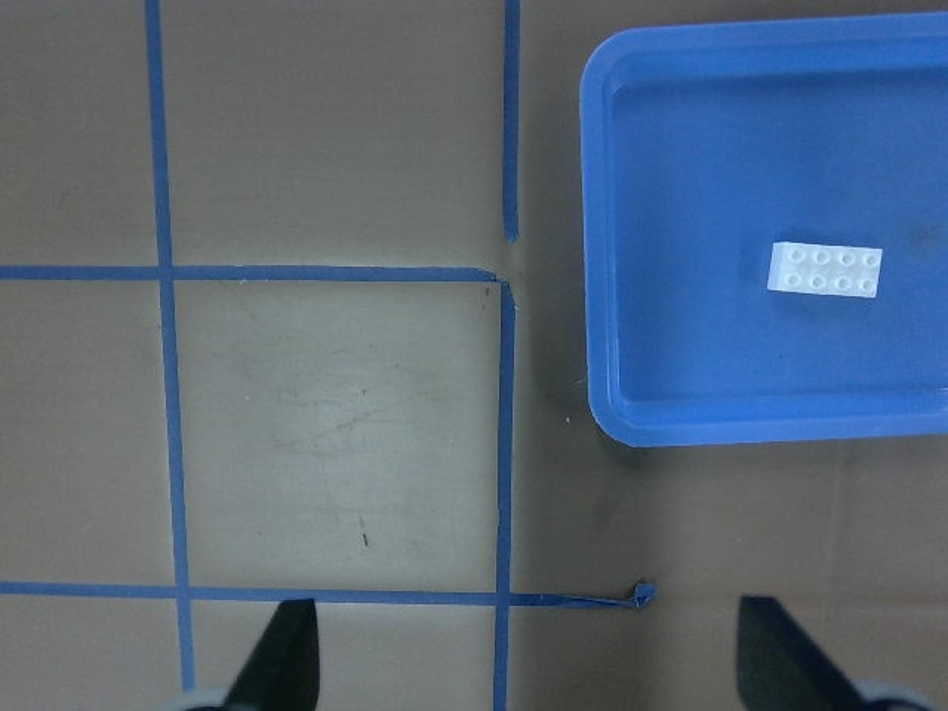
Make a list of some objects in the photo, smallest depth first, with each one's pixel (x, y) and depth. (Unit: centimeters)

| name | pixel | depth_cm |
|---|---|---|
| white toy brick | [805, 268] | 45.2 |
| blue plastic tray | [707, 147] | 46.2 |

